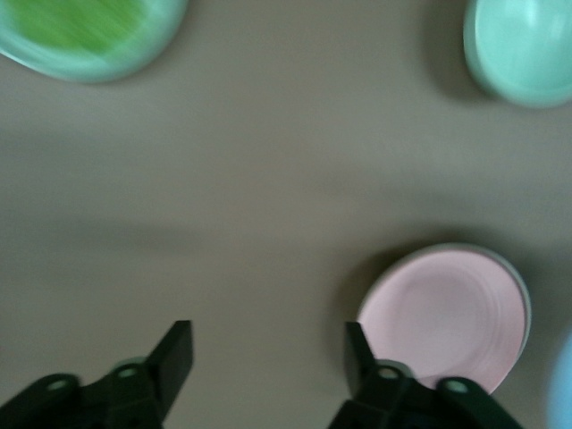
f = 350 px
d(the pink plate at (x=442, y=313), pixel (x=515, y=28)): 287 mm
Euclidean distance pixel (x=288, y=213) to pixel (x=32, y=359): 318 mm
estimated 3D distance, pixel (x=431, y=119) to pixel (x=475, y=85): 52 mm
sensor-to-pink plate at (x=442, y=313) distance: 375 mm
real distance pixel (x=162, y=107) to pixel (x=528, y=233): 403 mm
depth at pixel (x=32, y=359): 370 mm
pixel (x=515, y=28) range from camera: 315 mm
